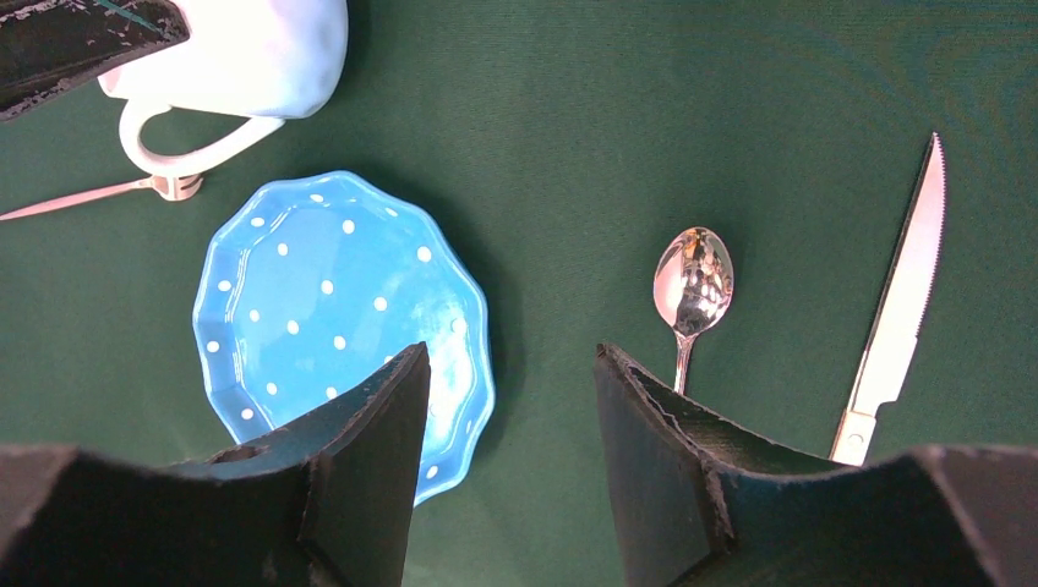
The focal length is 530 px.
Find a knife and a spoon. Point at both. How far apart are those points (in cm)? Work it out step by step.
Knife: at (910, 275), depth ≈ 22.2 cm
Spoon: at (693, 281), depth ≈ 23.5 cm
Gap in the image plane ≈ 8.8 cm
Depth gap = 23.5 - 22.2 = 1.3 cm
Total distance = √(gap in the image plane² + depth gap²) = √(8.8² + 1.3²) = 8.9 cm
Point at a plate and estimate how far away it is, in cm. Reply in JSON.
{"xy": [337, 280], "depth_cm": 30.2}
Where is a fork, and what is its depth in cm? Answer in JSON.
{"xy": [181, 190], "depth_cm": 33.7}
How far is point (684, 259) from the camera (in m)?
0.232
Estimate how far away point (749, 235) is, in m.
0.239
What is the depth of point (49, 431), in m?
0.418
